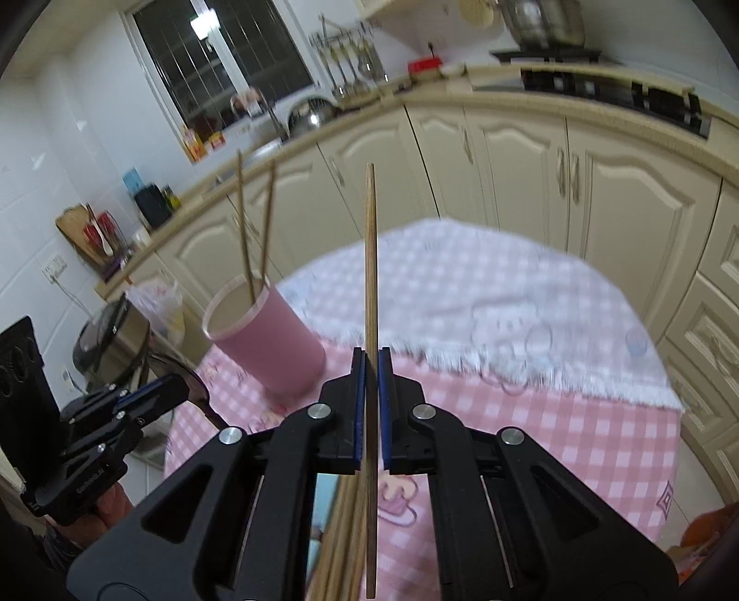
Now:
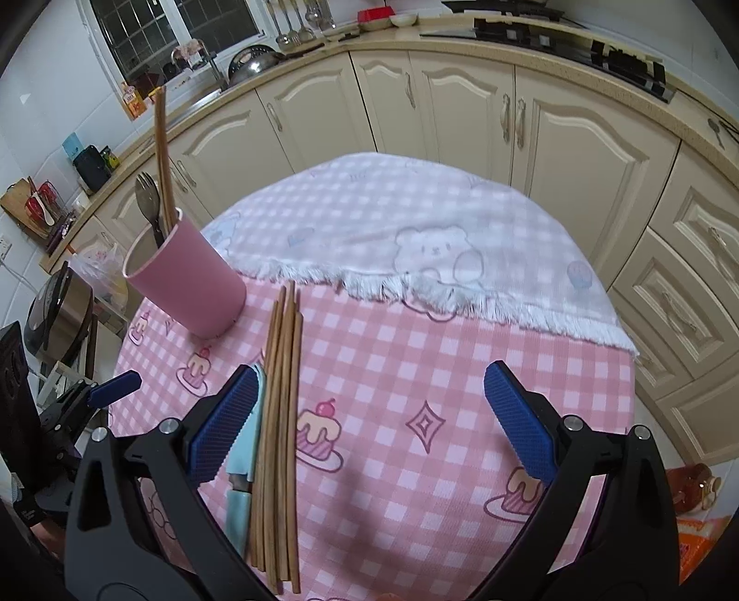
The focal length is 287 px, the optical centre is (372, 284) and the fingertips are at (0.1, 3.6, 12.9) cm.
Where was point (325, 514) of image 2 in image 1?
[393, 563]
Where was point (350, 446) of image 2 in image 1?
[425, 504]
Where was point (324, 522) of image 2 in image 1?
[391, 570]
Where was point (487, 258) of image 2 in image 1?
[555, 331]
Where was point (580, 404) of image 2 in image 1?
[630, 463]
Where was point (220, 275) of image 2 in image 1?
[303, 341]
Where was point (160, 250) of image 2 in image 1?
[251, 318]
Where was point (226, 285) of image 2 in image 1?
[307, 348]
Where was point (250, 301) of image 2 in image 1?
[330, 365]
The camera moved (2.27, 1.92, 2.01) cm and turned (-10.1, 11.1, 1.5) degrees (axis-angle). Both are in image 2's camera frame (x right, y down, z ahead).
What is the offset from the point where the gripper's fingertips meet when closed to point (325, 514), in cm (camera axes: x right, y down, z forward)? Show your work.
In image 1: (393, 563)
Lens distortion: too large to triangulate
Depth by eye ≈ 14.4 cm
Right of the camera ≈ -3.1 cm
Down from the camera ≈ 15.4 cm
Offset = (right, down, depth) − fingertips = (-3.1, 15.4, 14.4) − (0.1, 3.6, 12.9) = (-3.2, 11.8, 1.5) cm
Would the fingertips close on that exact spot? no
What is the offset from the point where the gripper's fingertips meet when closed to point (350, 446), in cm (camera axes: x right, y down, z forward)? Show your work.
In image 1: (425, 504)
Lens distortion: too large to triangulate
Depth by eye ≈ 17.1 cm
Right of the camera ≈ -1.4 cm
Down from the camera ≈ 10.9 cm
Offset = (right, down, depth) − fingertips = (-1.4, 10.9, 17.1) − (0.1, 3.6, 12.9) = (-1.5, 7.3, 4.2) cm
Would the fingertips close on that exact spot? no
